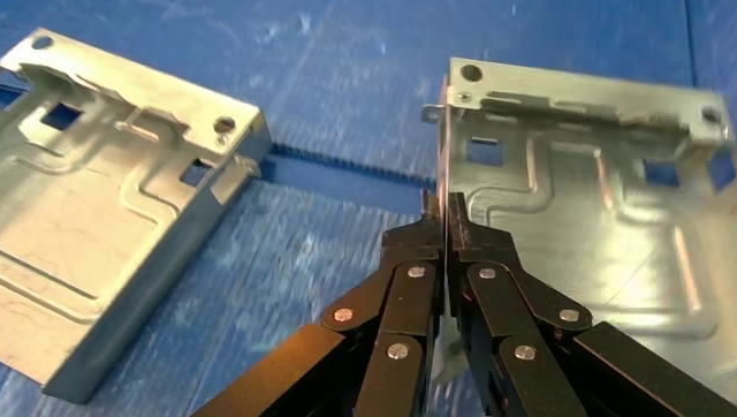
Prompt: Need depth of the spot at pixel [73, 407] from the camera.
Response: Roughly 0.156 meters

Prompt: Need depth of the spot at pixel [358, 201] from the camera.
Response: Roughly 0.195 meters

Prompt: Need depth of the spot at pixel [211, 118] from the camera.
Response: Roughly 0.184 meters

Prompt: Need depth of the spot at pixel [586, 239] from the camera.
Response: Roughly 0.172 meters

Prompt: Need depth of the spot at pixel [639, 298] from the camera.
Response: Roughly 0.161 meters

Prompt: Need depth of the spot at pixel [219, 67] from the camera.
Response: Roughly 0.232 meters

